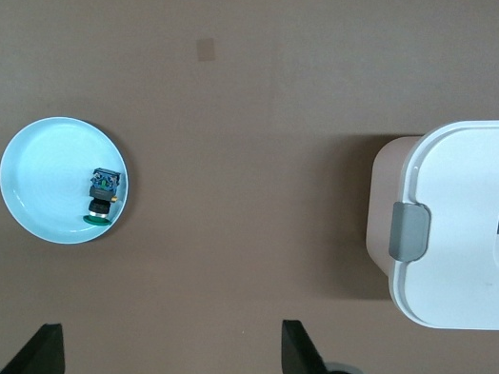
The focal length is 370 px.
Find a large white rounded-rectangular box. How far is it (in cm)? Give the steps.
Location: (433, 226)
Endpoints: (433, 131), (433, 326)
Size in pixels = 326 - 131 = 195 px
True size ~ 21.7 cm
Distance from the camera = focal length * true size / size in pixels = 370 * 21.7 / 195 = 41.2 cm
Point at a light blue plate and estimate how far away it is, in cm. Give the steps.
Location: (49, 160)
Endpoints: (63, 117), (63, 243)
Size in pixels = 243 - 117 = 126 px
True size ~ 18.4 cm
Distance from the camera = focal length * true size / size in pixels = 370 * 18.4 / 126 = 54.0 cm
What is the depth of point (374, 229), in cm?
49.9
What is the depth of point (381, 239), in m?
0.46
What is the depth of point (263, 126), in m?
0.53
